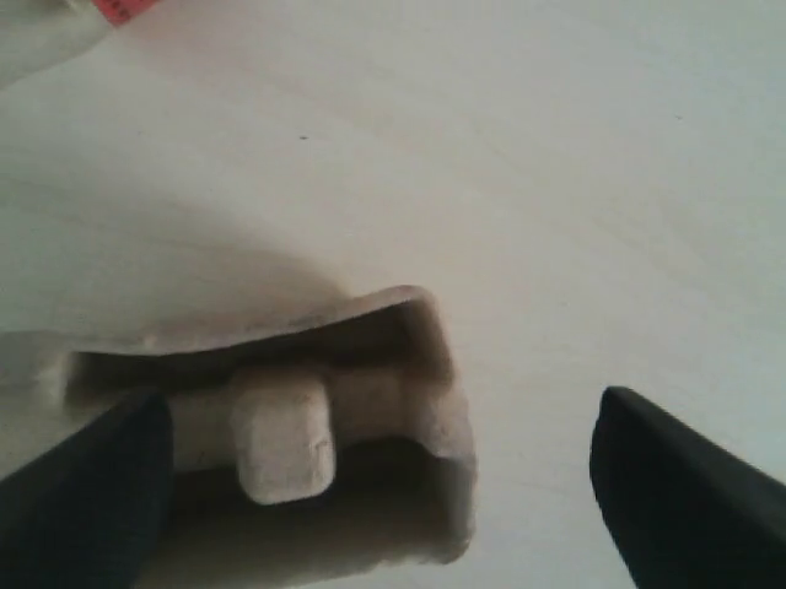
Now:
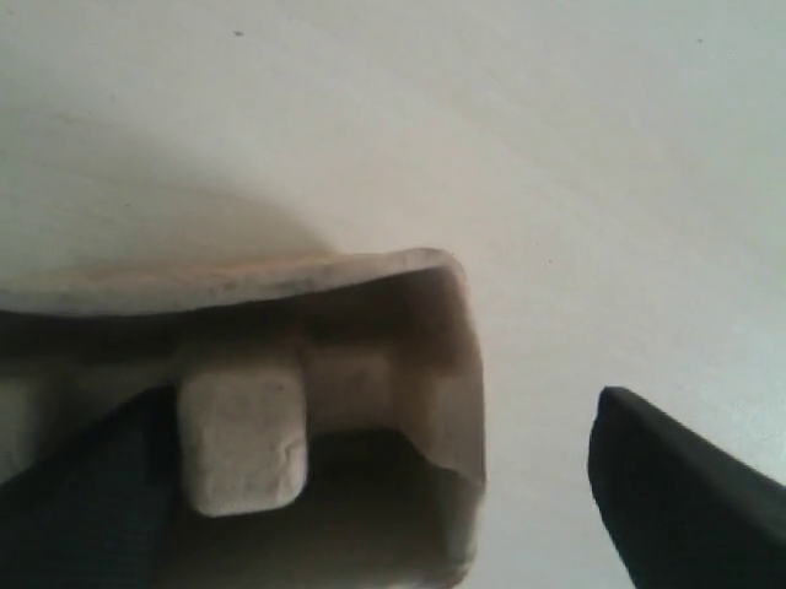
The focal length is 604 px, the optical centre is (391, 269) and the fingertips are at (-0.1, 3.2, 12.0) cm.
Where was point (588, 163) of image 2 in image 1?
[587, 219]
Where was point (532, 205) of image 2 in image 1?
[537, 255]
